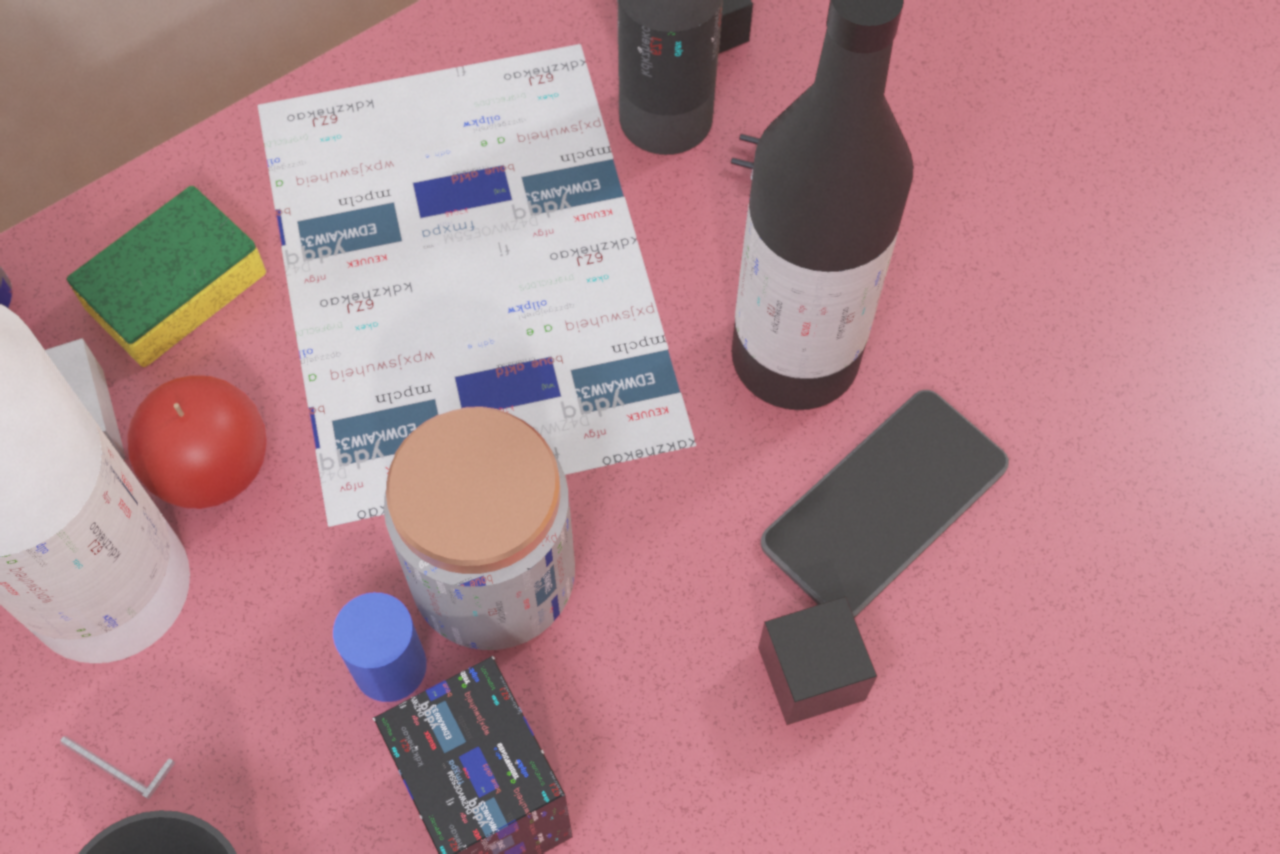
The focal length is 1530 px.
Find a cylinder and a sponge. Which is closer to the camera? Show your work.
Cylinder: pixel (380, 647), depth ≈ 75.2 cm
Sponge: pixel (167, 275), depth ≈ 87.6 cm
Comparison: 75.2 < 87.6
Closer to the camera: cylinder
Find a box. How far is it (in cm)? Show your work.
Pixel: (476, 767)
Endpoints: (416, 807), (538, 744)
Apparent size = sqrt((538 - 416)^2 + (807 - 744)^2) = 137 px
True size ≈ 6.0 cm
Distance = focal length * true size / apparent size = 1530 * 6.0 / 137 = 67.0 cm
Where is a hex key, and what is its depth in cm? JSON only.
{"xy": [118, 772], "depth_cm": 78.1}
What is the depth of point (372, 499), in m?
0.85
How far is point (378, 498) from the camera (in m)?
0.85
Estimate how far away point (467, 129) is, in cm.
96.3
